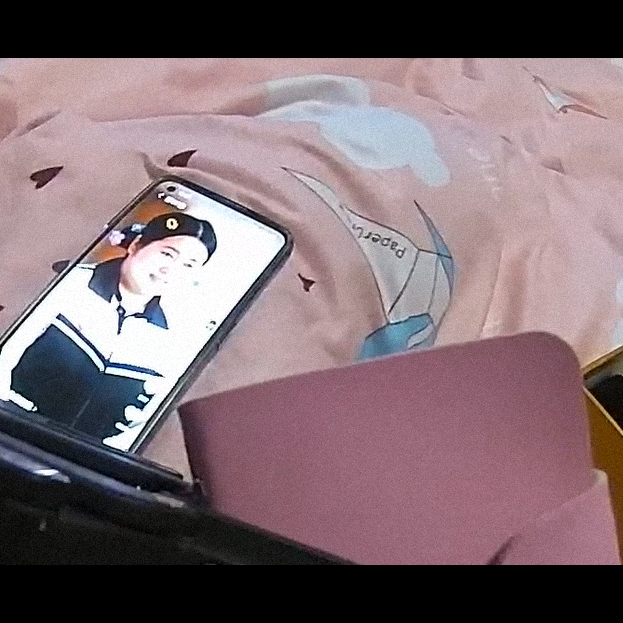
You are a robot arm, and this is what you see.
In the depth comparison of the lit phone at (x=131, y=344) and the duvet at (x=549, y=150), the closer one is the lit phone.
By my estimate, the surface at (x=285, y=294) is 31.5 cm from the camera.
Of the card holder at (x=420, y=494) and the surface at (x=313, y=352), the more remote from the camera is the surface at (x=313, y=352).
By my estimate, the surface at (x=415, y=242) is 37.8 cm from the camera.
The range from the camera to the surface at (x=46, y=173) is 29.6 cm.
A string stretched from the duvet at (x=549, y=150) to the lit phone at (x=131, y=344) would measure 43.9 cm.
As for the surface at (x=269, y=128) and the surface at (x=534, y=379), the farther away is the surface at (x=269, y=128).
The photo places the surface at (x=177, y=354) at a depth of 25.4 cm.
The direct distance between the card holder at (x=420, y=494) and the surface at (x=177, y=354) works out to 15.7 cm.
